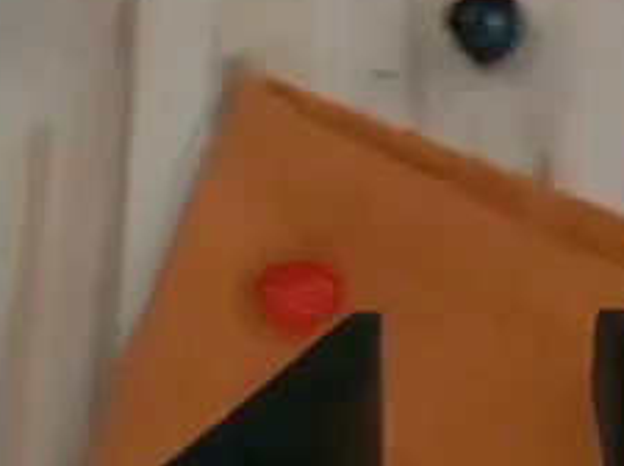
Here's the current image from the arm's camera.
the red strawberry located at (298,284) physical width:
2.8cm
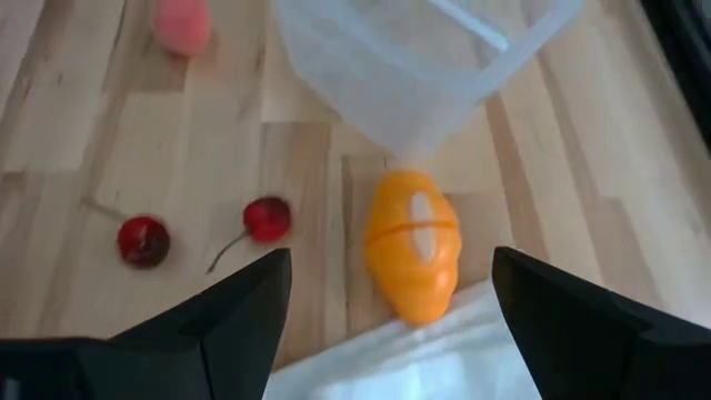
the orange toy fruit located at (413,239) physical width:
4.1cm
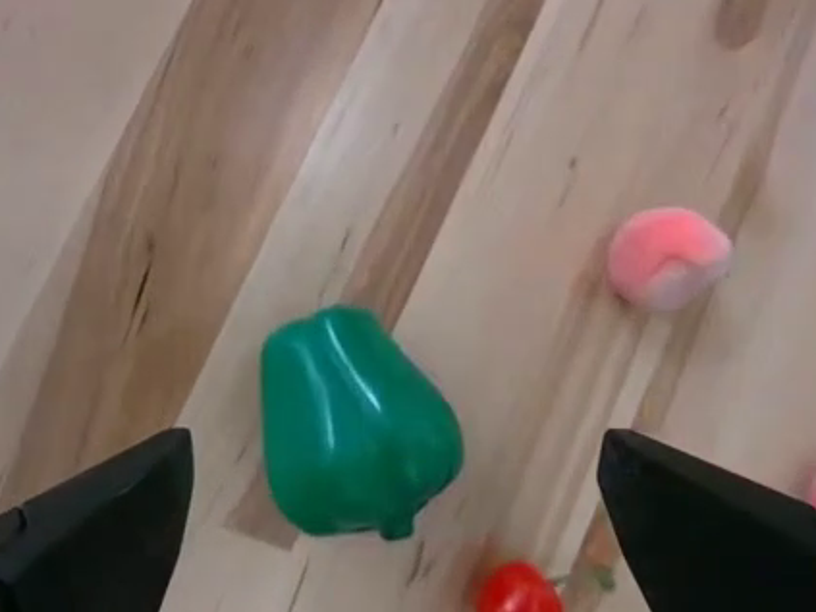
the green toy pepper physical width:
4.6cm
